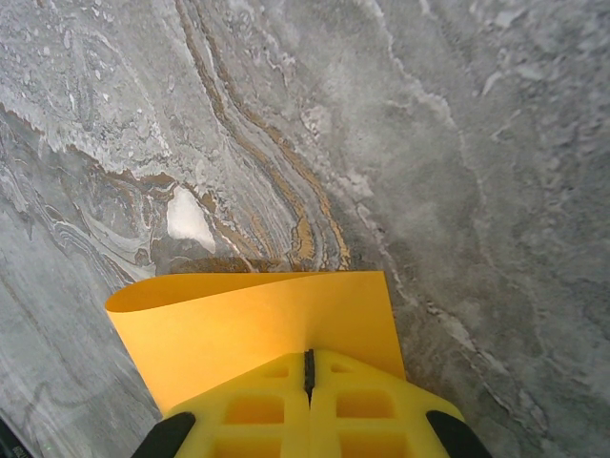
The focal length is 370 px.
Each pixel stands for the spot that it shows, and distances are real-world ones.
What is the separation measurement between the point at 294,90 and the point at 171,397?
0.354 ft

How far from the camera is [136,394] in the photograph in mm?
169

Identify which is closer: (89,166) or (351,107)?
(351,107)

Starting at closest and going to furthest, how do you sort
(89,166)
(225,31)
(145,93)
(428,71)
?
(428,71) < (225,31) < (145,93) < (89,166)

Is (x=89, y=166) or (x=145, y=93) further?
(x=89, y=166)

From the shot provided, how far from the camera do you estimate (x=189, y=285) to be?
108 mm

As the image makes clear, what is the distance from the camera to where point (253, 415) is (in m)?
0.07

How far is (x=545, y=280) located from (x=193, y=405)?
6.4 cm

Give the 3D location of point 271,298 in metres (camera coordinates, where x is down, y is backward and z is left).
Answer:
(0.017, -0.091, 0.009)

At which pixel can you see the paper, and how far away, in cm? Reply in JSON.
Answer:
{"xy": [248, 324], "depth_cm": 9.6}

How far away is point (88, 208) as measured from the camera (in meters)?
0.14

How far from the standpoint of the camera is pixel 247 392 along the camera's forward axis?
71 millimetres

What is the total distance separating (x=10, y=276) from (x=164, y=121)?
206 millimetres

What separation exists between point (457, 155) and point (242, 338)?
0.229 ft

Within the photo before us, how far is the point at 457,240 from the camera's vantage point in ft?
0.21

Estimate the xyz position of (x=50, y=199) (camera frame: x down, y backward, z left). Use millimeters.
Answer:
(-13, -162, 113)

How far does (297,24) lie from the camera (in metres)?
0.07

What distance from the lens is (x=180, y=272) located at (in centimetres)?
11.9
